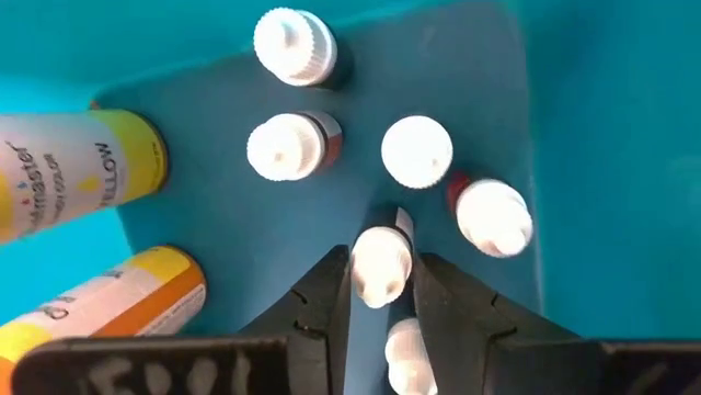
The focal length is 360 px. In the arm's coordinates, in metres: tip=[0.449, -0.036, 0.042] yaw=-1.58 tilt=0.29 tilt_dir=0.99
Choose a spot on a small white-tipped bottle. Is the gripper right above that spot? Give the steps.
Small white-tipped bottle: at (296, 143)
Going straight down, the gripper lands at: (386, 262)
Offset right in the image ≈ -0.021 m
Offset up in the image ≈ 0.037 m
Image right, in the arm's axes = (cos(yaw), sin(yaw)) = (cos(-1.58), sin(-1.58)) = (-0.009, -1.000)
Image up, in the arm's axes = (-sin(yaw), cos(yaw)) = (1.000, -0.009)
Move = offset right · image right + offset up · image up = -0.021 · (-0.009, -1.000) + 0.037 · (1.000, -0.009) = (0.037, 0.021) m
Goal = tip + move = (0.449, -0.036) + (0.037, 0.021) = (0.486, -0.015) m
Length of the move = √(0.037² + 0.021²) = 0.043 m
Lined up (within 0.02 m)? 0.043 ≥ 0.02, so no
